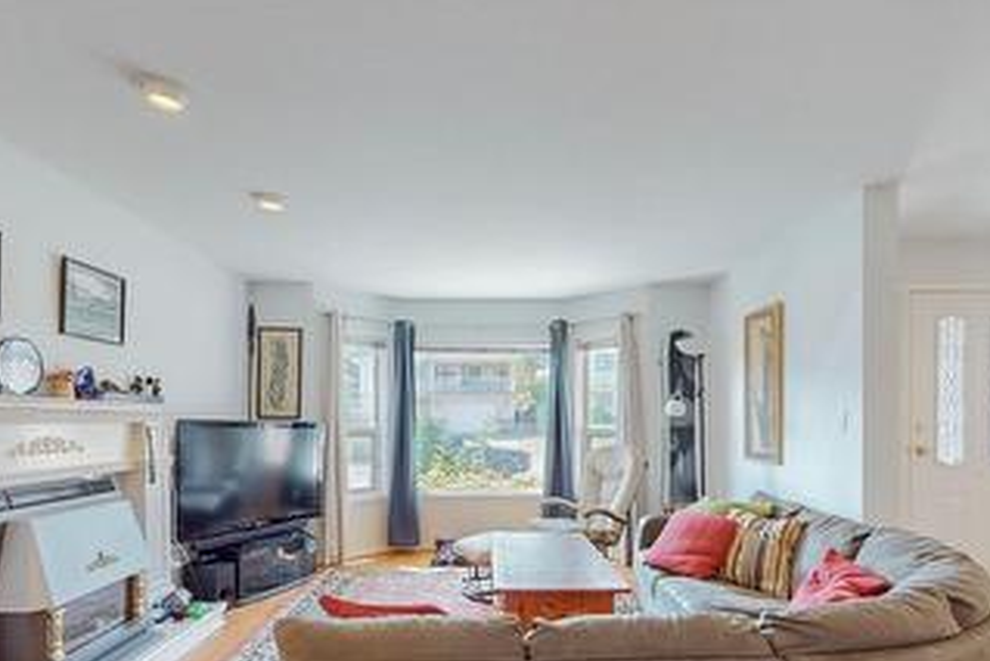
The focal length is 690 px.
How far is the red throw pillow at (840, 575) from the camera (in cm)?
231.1
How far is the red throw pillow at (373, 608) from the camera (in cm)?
175.1
